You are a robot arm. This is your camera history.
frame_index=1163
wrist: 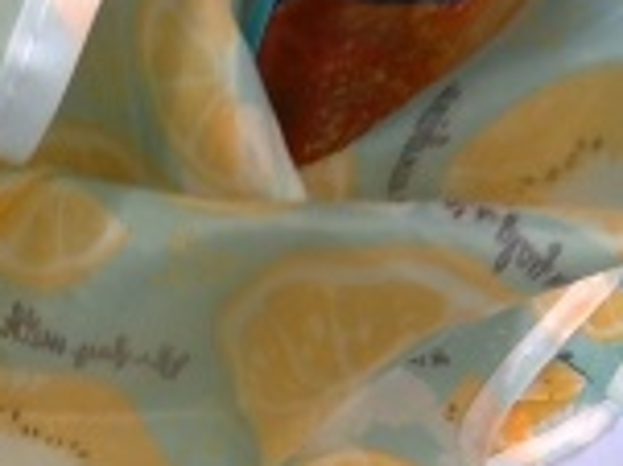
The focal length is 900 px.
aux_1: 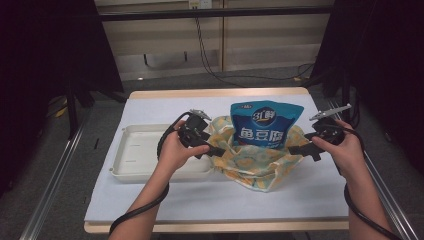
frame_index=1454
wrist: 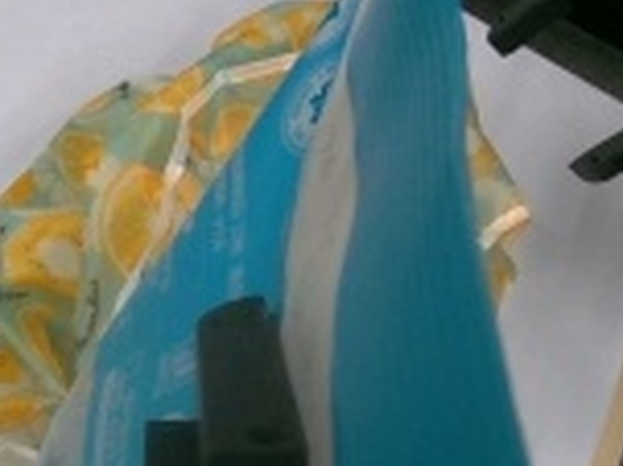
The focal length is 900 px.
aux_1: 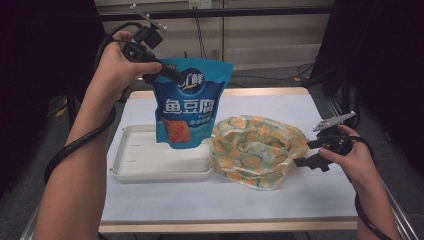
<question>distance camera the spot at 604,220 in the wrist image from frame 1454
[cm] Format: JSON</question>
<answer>{"estimate_cm": 59.5}</answer>
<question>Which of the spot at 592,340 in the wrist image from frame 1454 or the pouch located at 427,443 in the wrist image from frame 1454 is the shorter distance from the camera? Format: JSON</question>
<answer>{"estimate": "pouch located at 427,443 in the wrist image from frame 1454"}</answer>
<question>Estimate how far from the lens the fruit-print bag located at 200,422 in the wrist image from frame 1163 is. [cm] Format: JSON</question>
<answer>{"estimate_cm": 14.0}</answer>
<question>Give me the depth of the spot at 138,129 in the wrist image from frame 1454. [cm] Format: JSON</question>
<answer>{"estimate_cm": 38.0}</answer>
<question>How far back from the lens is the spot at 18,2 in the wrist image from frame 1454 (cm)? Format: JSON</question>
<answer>{"estimate_cm": 52.7}</answer>
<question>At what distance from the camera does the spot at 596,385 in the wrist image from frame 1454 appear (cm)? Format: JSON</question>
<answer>{"estimate_cm": 53.1}</answer>
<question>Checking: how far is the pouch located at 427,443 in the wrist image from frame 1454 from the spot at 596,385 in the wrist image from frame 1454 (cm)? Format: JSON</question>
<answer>{"estimate_cm": 48.8}</answer>
